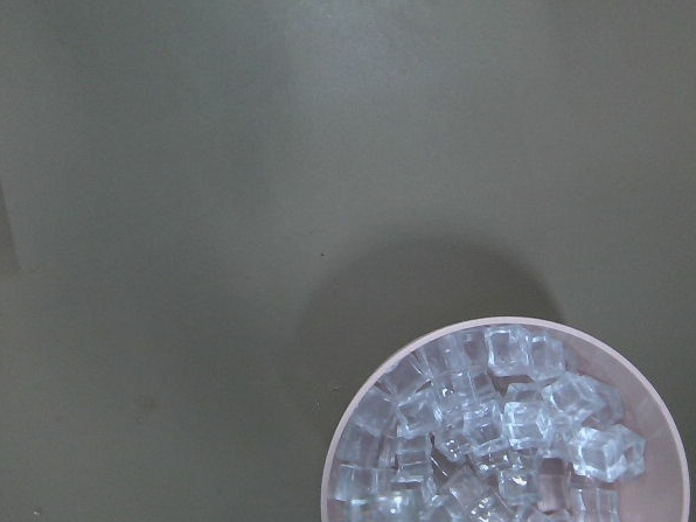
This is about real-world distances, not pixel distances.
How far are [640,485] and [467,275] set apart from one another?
0.16 m

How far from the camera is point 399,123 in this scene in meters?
0.37

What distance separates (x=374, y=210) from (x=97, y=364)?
0.727ft

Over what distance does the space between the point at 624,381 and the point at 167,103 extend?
1.098ft

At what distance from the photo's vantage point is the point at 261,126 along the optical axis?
1.218ft

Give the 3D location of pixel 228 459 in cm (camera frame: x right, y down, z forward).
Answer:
(-8.5, 14.1, 38.1)

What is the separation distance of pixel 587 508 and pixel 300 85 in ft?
1.08

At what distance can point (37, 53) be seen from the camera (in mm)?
365

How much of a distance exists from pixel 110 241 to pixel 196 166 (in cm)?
7.9

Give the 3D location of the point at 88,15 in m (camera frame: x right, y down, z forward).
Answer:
(-0.177, -0.167, 0.365)

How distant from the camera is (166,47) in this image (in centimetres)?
36.7

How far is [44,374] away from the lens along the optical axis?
0.38 m

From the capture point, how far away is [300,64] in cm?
37.0

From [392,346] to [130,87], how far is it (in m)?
0.26

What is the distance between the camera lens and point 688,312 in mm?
386

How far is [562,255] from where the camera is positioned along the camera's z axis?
38.1cm

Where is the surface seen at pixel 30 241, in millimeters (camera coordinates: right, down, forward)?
(-219, -14, 370)

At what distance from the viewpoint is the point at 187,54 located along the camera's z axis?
368mm
